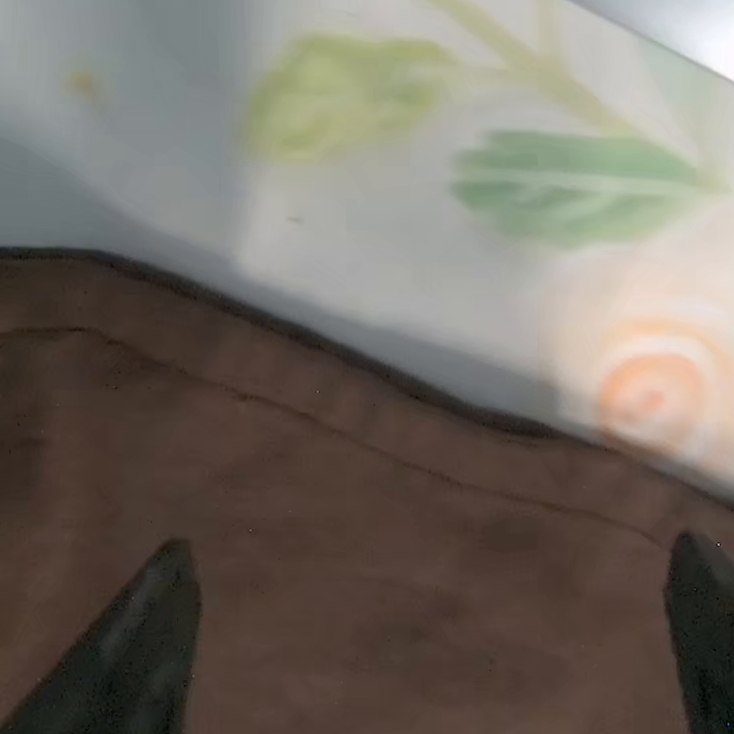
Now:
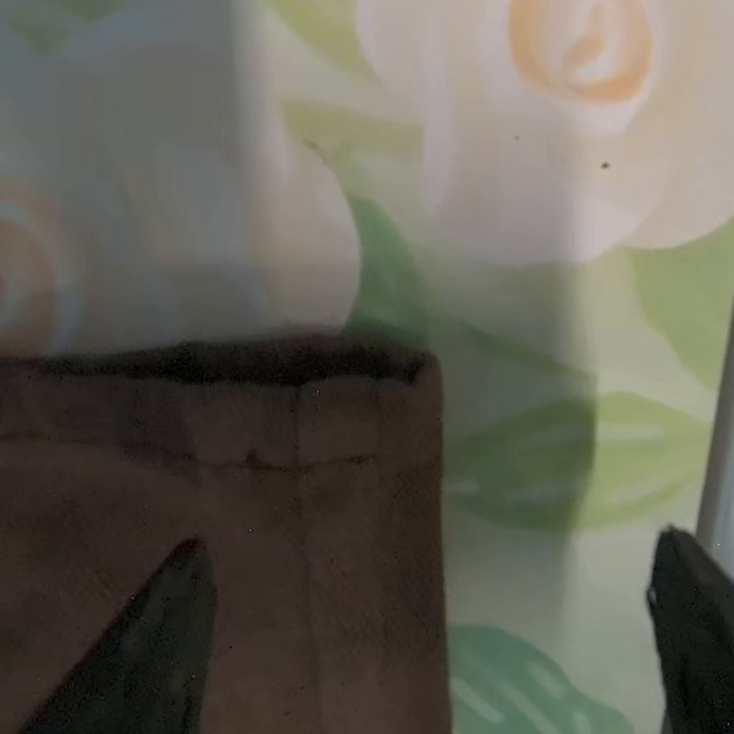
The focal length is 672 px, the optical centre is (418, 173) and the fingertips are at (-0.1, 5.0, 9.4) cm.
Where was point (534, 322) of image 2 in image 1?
out of view
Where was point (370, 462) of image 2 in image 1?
out of view
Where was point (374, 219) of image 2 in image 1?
out of view
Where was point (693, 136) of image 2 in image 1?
out of view
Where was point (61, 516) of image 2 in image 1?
[610, 604]
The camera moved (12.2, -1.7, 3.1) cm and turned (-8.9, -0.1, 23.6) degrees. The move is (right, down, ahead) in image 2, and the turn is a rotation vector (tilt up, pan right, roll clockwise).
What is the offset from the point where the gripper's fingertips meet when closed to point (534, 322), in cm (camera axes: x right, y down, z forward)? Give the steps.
Same point in image 1: out of view, so can't triangulate
Depth by eye ≈ 10.8 cm
Right of the camera ≈ 1.9 cm
Down from the camera ≈ 2.2 cm
Offset = (right, down, depth) - fingertips = (1.9, 2.2, 10.8) - (-0.1, 5.0, 9.4) = (2.0, -2.8, 1.4) cm
Between the fingers? no
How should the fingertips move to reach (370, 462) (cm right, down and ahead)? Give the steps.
Same point in image 1: out of view, so can't triangulate
Depth by eye ≈ 10.6 cm
Right of the camera ≈ -0.8 cm
Down from the camera ≈ 4.3 cm
Offset = (right, down, depth) - fingertips = (-0.8, 4.3, 10.6) - (-0.1, 5.0, 9.4) = (-0.7, -0.7, 1.2) cm
Between the fingers? maybe
